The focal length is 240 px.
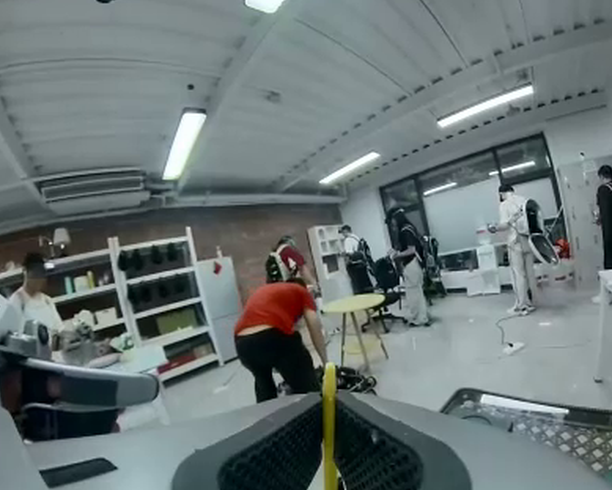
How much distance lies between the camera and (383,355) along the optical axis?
2284 millimetres

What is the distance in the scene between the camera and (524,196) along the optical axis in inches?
121.03

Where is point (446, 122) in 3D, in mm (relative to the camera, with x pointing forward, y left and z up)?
(2511, -1659, 1547)

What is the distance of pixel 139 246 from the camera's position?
2720mm

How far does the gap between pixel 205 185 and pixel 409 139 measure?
352.9 cm

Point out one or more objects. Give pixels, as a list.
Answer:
- thin yellow utility knife (326,445)

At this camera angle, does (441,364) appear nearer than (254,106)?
Yes

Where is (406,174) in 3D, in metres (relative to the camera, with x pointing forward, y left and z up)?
(4.629, -2.043, 1.502)

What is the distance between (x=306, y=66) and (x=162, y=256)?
2.703 m

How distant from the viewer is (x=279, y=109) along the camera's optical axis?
8.368 feet

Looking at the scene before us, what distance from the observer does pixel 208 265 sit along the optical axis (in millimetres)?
3194

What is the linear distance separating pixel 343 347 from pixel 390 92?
2.883 m

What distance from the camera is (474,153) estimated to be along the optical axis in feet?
11.923

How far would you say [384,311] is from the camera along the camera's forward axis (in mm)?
3298

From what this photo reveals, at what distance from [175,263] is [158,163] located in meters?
1.348

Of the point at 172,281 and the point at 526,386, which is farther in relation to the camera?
the point at 172,281

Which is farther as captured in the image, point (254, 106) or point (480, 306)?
point (480, 306)

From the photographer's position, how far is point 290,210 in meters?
4.933
